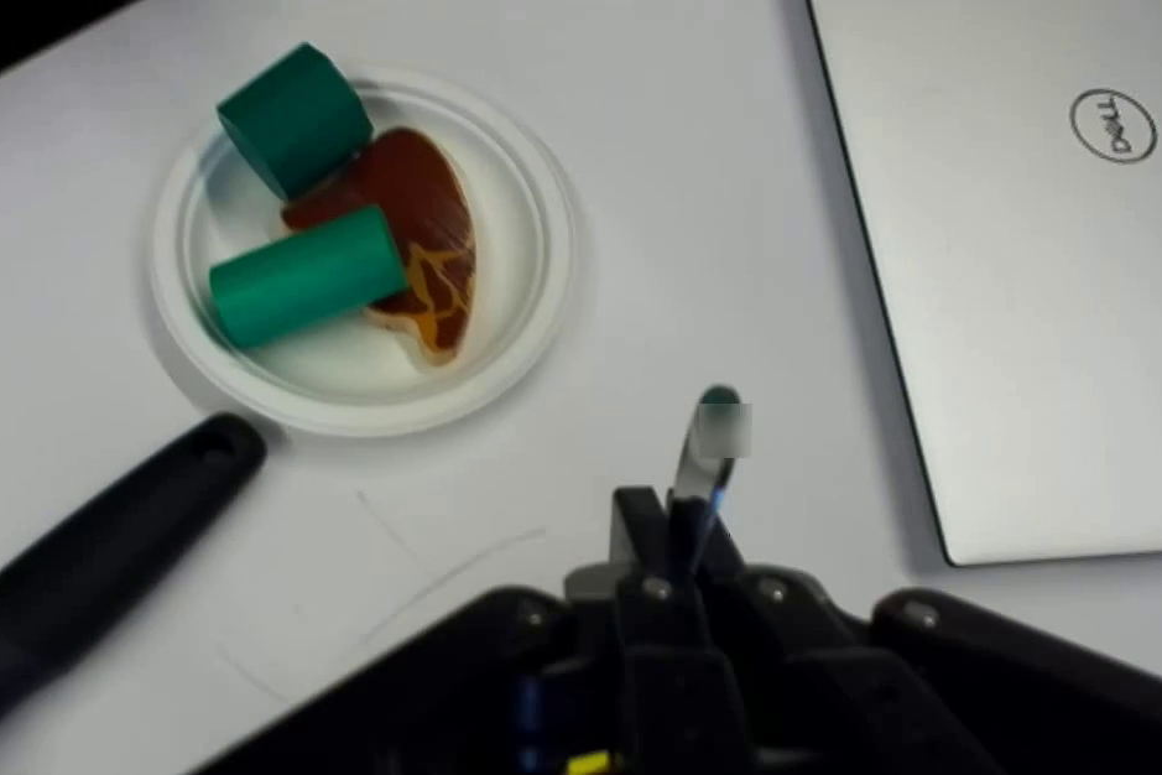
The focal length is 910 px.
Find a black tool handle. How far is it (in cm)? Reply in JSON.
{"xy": [60, 596], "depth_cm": 26.9}
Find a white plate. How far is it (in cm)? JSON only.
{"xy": [334, 379], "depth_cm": 32.0}
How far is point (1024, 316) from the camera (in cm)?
34.7
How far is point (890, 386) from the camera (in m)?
0.347
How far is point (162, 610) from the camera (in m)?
0.293
